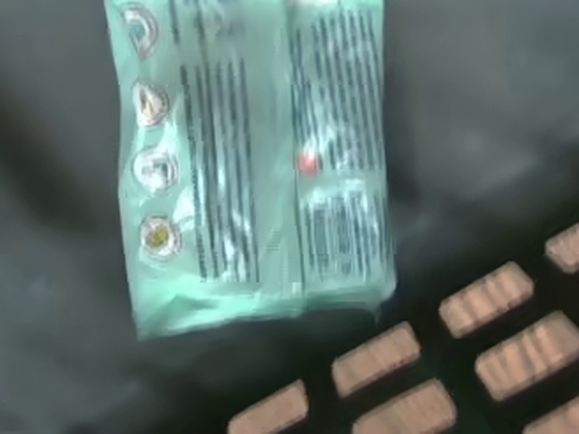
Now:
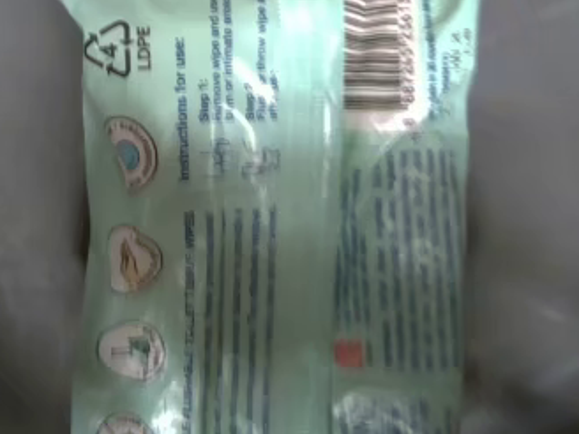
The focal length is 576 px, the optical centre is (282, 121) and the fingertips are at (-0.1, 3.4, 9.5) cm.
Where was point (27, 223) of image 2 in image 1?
[77, 90]
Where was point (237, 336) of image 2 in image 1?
[226, 152]
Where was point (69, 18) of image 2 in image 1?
out of view
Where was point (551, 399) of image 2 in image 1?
[477, 203]
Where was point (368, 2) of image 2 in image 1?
out of view
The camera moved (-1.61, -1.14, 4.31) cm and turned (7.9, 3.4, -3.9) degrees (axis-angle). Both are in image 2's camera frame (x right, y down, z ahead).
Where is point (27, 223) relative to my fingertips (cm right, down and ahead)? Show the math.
In image 1: (77, 90)
Lens distortion: small
Corrected for the turn = (77, 90) rotated by (-7.9, -3.4, 3.9) degrees = (37, 154)
Shift in y = 154 - 223 = -69 px
Pixels from centre = 154 - 121 = 33 px
Depth = (focal length · move down - pixels from centre · move ahead) / shift = (576 · (-1.14) - 33 · 4.31) / (-69) = (-656.64 - 142.23) / (-69) = -798.87 / (-69) = 11.6 cm
Right of the camera = (x - centre x) · depth / focal length = (27 - 282) · 11.6 / 576 = -5.1 cm
Down from the camera = (y - centre y) · depth / focal length = (223 - 121) · 11.6 / 576 = 2.1 cm
Offset = (right, down, depth) - fingertips = (-5.1, 2.1, 11.6) - (-0.1, 3.4, 9.5) = (-5.0, -1.3, 2.1) cm
Between the fingers? no
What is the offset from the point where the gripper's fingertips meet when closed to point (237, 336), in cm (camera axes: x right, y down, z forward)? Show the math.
In image 1: (226, 152)
Lens distortion: small
Corrected for the turn = (226, 152) rotated by (-7.9, -3.4, 3.9) degrees = (185, 228)
Shift in y = 228 - 336 = -108 px
Pixels from centre = 228 - 121 = 107 px
Depth = (focal length · move down - pixels from centre · move ahead) / shift = (576 · (-1.14) - 107 · 4.31) / (-108) = (-656.64 - 461.17) / (-108) = -1117.81 / (-108) = 10.4 cm
Right of the camera = (x - centre x) · depth / focal length = (237 - 282) · 10.4 / 576 = -0.8 cm
Down from the camera = (y - centre y) · depth / focal length = (336 - 121) · 10.4 / 576 = 3.9 cm
Offset = (right, down, depth) - fingertips = (-0.8, 3.9, 10.4) - (-0.1, 3.4, 9.5) = (-0.7, 0.5, 0.9) cm
Between the fingers? maybe
